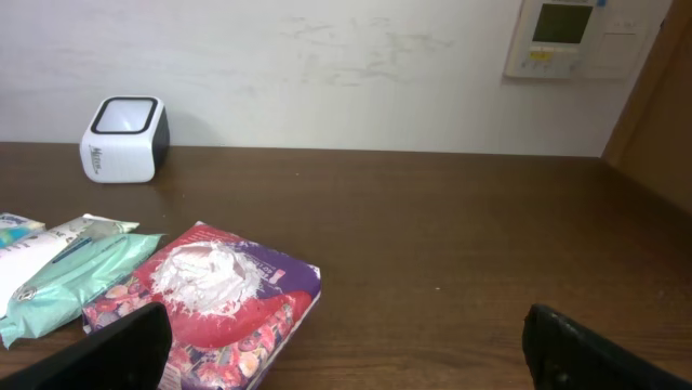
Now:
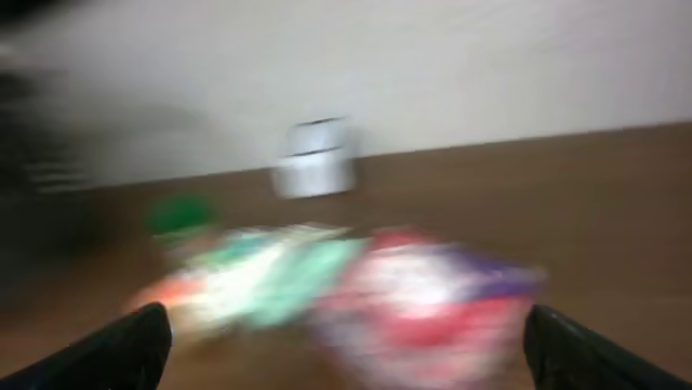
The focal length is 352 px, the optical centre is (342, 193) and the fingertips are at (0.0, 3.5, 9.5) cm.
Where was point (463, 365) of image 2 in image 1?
[251, 361]
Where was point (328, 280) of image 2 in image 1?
[110, 279]
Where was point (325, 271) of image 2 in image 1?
[110, 267]
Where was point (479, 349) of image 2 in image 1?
[272, 343]
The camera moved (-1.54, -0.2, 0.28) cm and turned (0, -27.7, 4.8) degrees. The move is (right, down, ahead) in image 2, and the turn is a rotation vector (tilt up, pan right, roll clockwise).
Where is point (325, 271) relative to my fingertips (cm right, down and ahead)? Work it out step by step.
Same point in image 1: (110, 267)
Lens distortion: small, but there's too little parallax to triangulate reliably
Estimated depth ≈ 34.5 cm
Right of the camera = (x - centre x) * depth / focal length = (325 - 342) * 34.5 / 352 = -1.7 cm
Down from the camera = (y - centre y) * depth / focal length = (271 - 193) * 34.5 / 352 = 7.6 cm
From the fingertips = (right, down, depth) - fingertips = (-1.7, 7.6, 34.5) - (0.0, 3.5, 9.5) = (-1.7, 4.1, 25.0) cm
Between the fingers? no
